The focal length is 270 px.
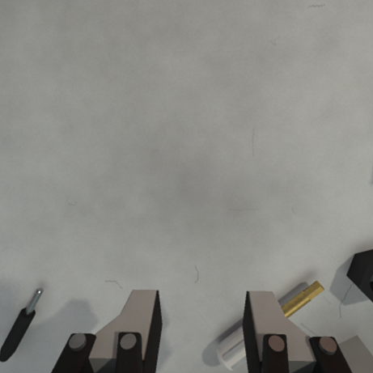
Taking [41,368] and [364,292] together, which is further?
[41,368]

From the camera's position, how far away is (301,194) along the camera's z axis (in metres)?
0.15

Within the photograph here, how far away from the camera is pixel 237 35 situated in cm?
13.6

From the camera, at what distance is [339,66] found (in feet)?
0.45

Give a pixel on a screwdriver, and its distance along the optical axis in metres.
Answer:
(234, 342), 0.160 metres

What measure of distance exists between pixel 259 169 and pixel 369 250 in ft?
0.27

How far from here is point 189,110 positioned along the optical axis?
14.5cm

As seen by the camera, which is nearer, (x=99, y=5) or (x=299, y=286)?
(x=99, y=5)

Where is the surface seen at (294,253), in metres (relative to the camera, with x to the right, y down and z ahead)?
(0.064, 0.040, 0.159)

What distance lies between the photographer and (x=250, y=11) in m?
0.13

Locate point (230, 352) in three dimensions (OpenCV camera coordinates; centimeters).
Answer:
(2.6, 9.6, 15.8)

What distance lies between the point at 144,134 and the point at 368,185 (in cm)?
12.9

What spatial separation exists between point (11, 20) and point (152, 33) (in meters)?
0.07

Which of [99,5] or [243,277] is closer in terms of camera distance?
[99,5]

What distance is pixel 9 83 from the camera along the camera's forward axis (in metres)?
0.15

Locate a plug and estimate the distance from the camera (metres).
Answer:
(20,328), 0.169 metres

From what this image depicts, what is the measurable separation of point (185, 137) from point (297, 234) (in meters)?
0.09

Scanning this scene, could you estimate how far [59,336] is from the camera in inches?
7.03

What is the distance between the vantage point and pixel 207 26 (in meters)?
0.14
